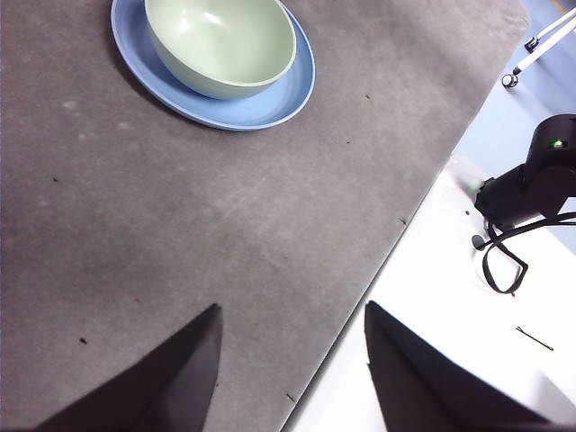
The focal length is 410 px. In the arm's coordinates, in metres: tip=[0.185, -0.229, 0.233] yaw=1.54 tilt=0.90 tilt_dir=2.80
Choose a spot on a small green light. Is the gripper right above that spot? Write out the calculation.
Small green light: pixel (557, 144)
Going straight down, the gripper lands at: (190, 385)
Offset right in the picture ≈ 0.306 m
Offset up in the picture ≈ 0.214 m
Picture right, in the arm's axes = (cos(yaw), sin(yaw)) = (cos(1.54), sin(1.54)) = (0.031, 1.000)
Picture up, in the arm's axes = (-sin(yaw), cos(yaw)) = (-1.000, 0.031)
Move = offset right * picture right + offset up * picture up = 0.306 * (0.031, 1.000) + 0.214 * (-1.000, 0.031) = (-0.205, 0.313) m
Goal = tip + move = (0.185, -0.229) + (-0.205, 0.313) = (-0.020, 0.084) m
Length of the move = sqrt((-0.205)^2 + 0.313^2) = 0.374 m
Lined up (within 0.02 m)? 0.374 >= 0.02, so no
